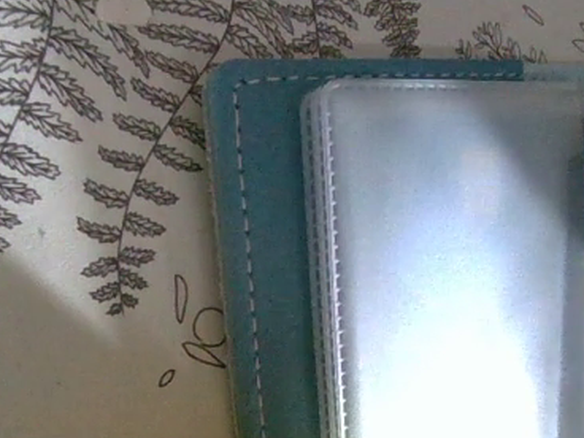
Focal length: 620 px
measured distance the point at (519, 256) to the open card holder at (265, 292): 4.5 centimetres
viewer distance to the open card holder at (265, 292): 9.2 centimetres
the worktop at (0, 211) camera depth: 7.9 centimetres
the point at (472, 242) depth from viewpoint: 10.2 centimetres
3D dist the point at (414, 192) to the worktop at (0, 211): 6.0 centimetres
camera-to-point at (519, 256) distance: 10.6 centimetres
the point at (472, 242)–the point at (397, 395) distance: 2.8 centimetres
Euclidean the point at (27, 173)–the point at (411, 53): 6.6 centimetres
